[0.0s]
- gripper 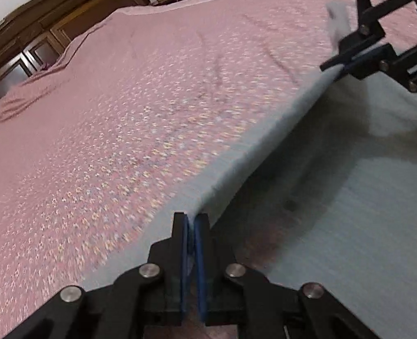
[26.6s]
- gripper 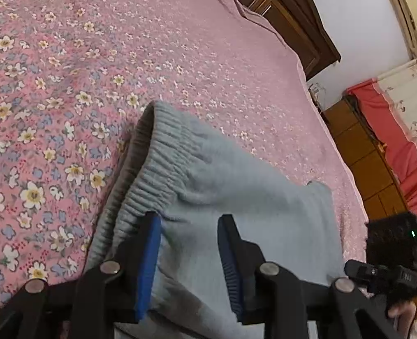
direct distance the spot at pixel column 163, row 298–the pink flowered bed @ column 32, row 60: 15 cm
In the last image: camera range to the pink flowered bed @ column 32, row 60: 11 cm
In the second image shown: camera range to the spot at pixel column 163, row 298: 11 cm
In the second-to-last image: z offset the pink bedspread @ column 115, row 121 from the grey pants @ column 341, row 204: 23 cm
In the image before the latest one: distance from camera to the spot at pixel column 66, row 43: 135 cm
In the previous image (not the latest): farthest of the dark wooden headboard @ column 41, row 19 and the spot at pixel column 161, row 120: the dark wooden headboard @ column 41, row 19
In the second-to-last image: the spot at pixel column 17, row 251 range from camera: 28 cm
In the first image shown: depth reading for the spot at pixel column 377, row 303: 11 cm
